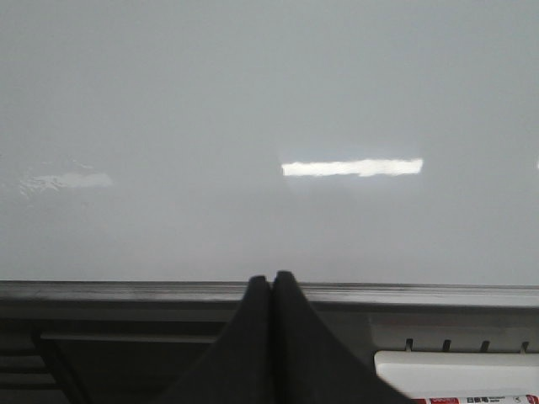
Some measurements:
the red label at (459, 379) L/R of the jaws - right
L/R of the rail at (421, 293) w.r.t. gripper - right
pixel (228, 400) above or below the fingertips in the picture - below
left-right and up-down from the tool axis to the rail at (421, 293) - right 13.3 cm and down 13.9 cm
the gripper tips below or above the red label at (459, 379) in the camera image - above
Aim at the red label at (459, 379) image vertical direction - down
